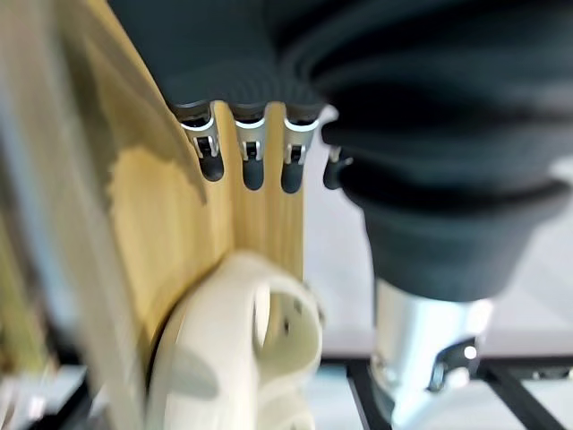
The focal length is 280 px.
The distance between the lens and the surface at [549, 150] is 0.045 m.
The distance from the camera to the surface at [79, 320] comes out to 0.095 m.
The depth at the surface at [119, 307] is 0.106 m.
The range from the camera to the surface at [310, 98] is 0.067 m.
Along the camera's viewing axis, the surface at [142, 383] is 0.123 m out.
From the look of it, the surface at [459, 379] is 0.125 m from the camera.
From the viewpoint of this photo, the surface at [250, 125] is 0.122 m away.
